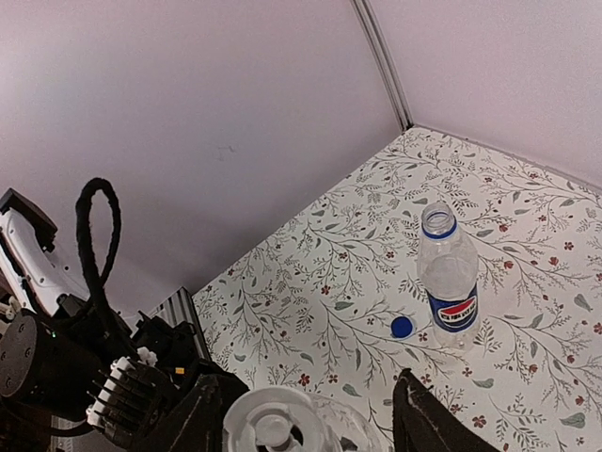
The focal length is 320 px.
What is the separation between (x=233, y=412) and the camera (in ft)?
0.27

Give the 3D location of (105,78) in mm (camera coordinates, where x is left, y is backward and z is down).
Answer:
(369, -482, -273)

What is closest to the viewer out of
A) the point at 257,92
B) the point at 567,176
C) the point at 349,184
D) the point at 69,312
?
the point at 69,312

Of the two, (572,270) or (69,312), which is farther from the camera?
(572,270)

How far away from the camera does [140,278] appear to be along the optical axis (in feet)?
2.24

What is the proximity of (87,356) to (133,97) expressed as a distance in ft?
1.70

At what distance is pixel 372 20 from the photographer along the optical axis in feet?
2.12

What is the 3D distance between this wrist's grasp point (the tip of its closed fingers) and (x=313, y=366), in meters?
0.39

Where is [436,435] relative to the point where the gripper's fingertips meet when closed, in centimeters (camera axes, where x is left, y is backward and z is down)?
(-2.8, 3.7, -0.6)

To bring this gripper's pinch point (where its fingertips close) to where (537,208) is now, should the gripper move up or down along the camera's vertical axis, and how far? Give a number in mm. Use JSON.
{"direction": "up", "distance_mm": 79}

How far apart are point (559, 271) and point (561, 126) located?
0.26 meters

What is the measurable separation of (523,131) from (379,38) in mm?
401

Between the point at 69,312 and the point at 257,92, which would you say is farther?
the point at 257,92

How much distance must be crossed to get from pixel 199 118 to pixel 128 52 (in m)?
0.20

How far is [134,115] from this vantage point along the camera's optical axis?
0.54 metres

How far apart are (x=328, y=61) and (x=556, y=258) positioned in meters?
0.61

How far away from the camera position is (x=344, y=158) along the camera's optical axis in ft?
2.66

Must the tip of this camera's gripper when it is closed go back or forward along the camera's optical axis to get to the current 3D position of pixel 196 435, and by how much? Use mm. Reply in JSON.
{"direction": "back", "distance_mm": 33}

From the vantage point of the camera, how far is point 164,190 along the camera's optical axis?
0.63m

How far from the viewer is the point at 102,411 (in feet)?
0.29

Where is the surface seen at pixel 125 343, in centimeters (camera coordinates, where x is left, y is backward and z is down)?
(7.9, -12.2, 5.3)

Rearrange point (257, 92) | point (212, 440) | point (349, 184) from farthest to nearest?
point (349, 184)
point (257, 92)
point (212, 440)

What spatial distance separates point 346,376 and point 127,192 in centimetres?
53.7

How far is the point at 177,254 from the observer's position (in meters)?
0.70

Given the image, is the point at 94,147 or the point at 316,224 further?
the point at 316,224

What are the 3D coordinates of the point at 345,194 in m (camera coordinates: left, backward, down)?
(-0.097, -0.713, -0.067)

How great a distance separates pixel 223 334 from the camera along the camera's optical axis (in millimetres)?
576
